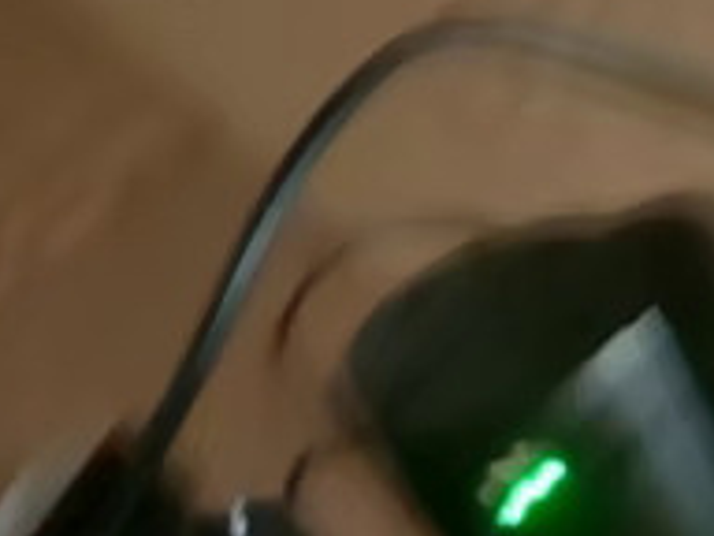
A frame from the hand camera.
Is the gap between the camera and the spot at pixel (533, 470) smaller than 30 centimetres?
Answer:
yes
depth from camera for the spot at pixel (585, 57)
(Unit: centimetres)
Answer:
79.8 centimetres
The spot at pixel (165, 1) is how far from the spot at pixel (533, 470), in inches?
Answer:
28.3 inches
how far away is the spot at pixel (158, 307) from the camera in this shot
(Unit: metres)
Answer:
0.668 metres
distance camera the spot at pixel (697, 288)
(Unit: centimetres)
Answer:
19.2 centimetres
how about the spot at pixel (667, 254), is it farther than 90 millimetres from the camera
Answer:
yes
